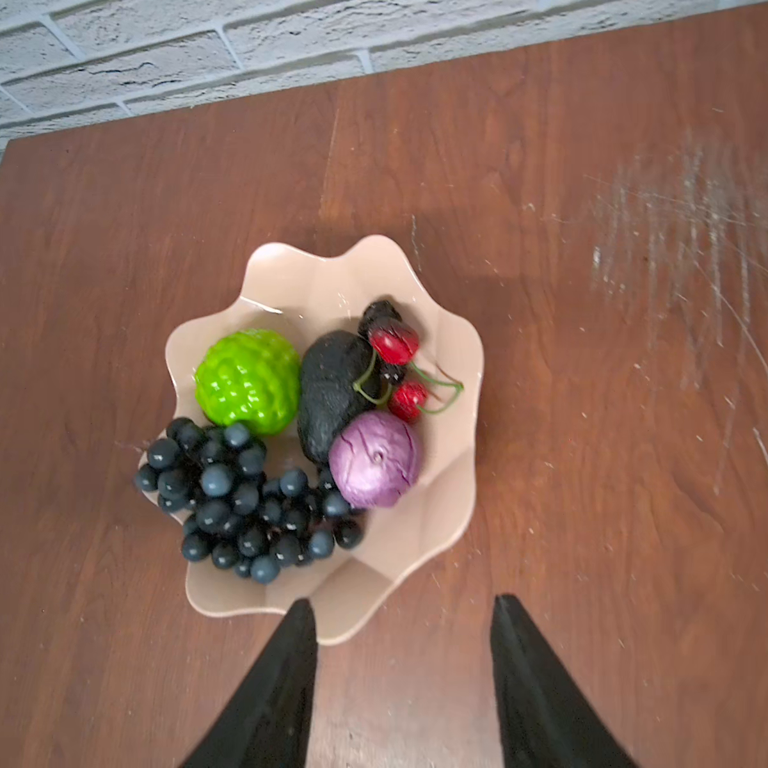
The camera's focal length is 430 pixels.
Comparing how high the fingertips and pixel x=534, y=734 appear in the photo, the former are higher.
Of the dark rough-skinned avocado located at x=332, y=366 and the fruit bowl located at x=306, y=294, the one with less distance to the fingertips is the dark rough-skinned avocado.
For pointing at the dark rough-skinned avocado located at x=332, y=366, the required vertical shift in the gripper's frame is down.
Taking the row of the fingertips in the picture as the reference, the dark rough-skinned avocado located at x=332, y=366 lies above it.
